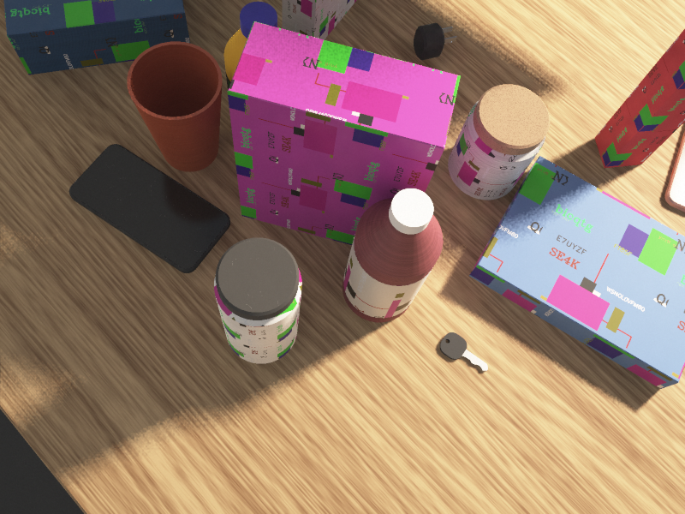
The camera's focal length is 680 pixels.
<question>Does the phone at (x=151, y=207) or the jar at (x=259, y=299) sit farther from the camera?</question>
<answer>phone</answer>
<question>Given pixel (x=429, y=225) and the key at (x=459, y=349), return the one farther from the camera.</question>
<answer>key at (x=459, y=349)</answer>
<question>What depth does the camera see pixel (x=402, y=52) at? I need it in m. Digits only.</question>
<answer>0.743</answer>
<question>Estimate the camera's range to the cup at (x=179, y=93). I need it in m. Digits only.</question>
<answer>0.642</answer>
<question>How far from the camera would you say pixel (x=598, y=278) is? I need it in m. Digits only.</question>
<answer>0.631</answer>
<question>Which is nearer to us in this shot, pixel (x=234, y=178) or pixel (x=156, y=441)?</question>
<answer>pixel (x=156, y=441)</answer>
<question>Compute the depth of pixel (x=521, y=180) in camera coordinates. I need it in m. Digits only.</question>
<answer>0.698</answer>
